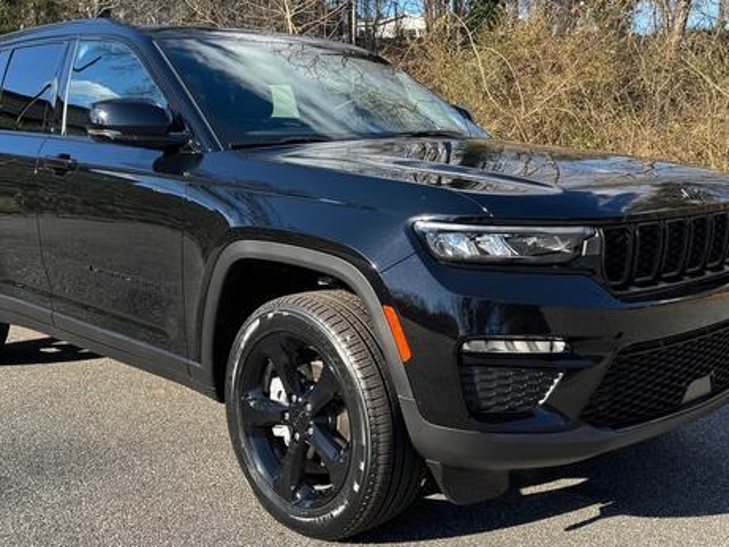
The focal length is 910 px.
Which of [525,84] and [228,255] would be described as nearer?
[228,255]

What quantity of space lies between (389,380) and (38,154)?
92.5 inches

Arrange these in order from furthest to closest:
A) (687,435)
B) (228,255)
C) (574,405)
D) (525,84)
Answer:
1. (525,84)
2. (687,435)
3. (228,255)
4. (574,405)

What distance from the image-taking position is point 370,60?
192 inches

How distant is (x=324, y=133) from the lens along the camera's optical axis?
12.6 ft

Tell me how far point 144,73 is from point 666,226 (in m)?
2.24

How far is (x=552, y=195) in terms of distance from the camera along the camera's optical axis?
2.78m

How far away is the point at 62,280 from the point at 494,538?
2.29 m

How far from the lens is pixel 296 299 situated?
10.3 ft

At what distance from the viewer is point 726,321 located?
3235 mm

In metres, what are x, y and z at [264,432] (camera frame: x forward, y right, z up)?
(3.38, -0.37, -0.58)

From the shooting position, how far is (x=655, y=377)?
2.97 meters

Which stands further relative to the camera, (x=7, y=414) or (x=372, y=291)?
(x=7, y=414)

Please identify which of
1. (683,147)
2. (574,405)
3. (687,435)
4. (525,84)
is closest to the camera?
(574,405)

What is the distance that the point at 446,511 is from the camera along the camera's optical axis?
3422mm

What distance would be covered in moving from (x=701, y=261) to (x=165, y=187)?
6.64 feet

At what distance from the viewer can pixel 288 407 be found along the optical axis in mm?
3231

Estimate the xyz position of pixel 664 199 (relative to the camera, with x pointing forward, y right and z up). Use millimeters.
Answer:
(3021, 994, 244)

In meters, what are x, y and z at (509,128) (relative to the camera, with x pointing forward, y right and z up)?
(11.60, 1.86, 1.85)

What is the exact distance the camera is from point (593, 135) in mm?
11084

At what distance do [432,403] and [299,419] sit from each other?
62 cm

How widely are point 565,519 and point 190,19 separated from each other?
49.5 feet

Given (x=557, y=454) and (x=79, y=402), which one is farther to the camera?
(x=79, y=402)
